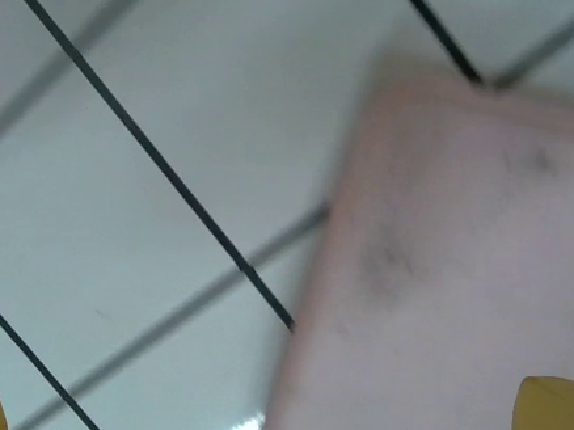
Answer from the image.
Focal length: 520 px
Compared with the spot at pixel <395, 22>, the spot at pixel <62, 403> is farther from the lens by 0.043 meters.
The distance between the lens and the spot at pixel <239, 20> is 0.171 meters.
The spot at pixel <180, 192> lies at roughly 0.186 meters from the camera.
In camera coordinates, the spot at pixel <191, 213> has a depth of 0.187 meters.
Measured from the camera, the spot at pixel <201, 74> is 0.176 meters away.
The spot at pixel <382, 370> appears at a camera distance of 0.178 meters.
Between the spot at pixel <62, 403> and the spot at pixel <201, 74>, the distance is 0.148 meters.
